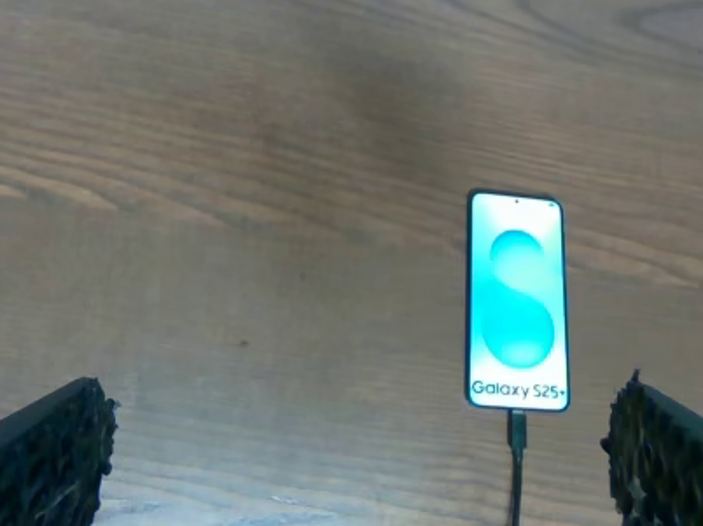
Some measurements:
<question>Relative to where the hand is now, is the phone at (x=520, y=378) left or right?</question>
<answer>Right.</answer>
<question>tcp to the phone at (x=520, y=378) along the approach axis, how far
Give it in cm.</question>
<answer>23.6 cm.</answer>
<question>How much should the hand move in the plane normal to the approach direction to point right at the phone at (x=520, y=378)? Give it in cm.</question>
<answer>Right by 10.8 cm, then down by 20.8 cm.</answer>
